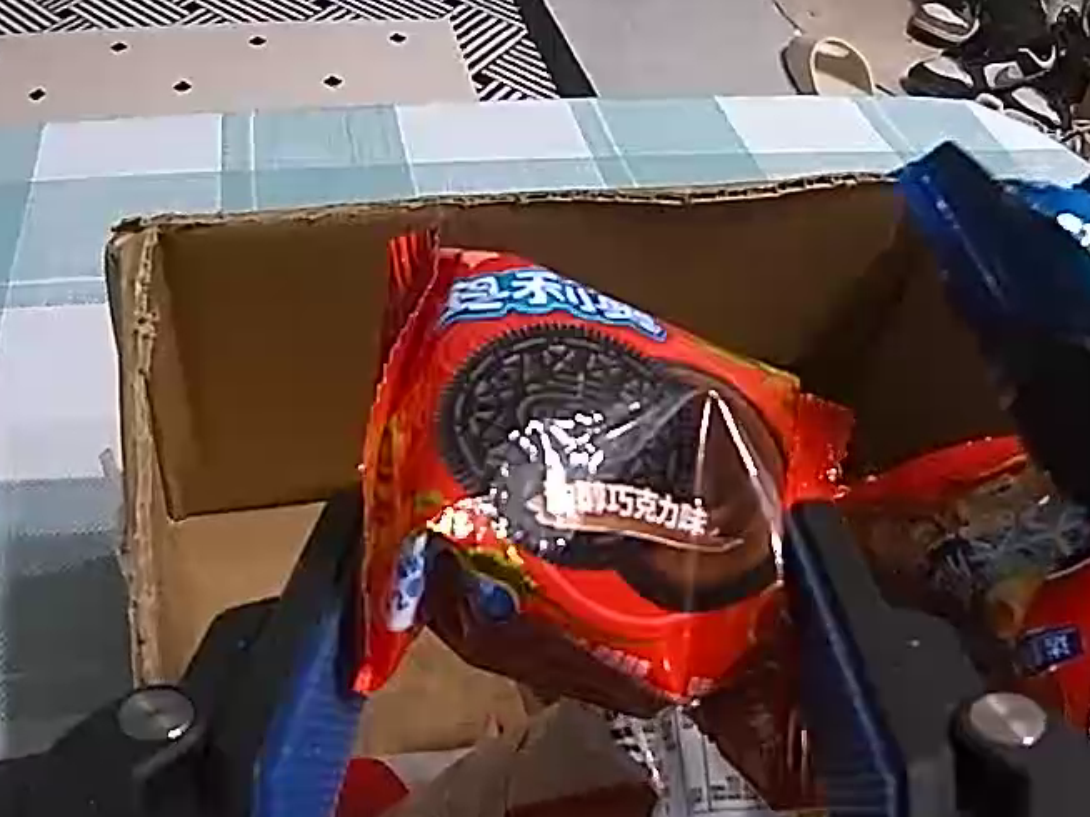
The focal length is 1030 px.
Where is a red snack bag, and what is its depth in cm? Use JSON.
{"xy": [580, 486], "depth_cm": 10.6}
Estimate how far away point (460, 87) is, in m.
1.711
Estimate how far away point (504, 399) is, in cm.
11.1
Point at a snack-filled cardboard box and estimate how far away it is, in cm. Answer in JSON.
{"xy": [247, 327], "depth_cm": 27.1}
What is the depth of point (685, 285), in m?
0.311
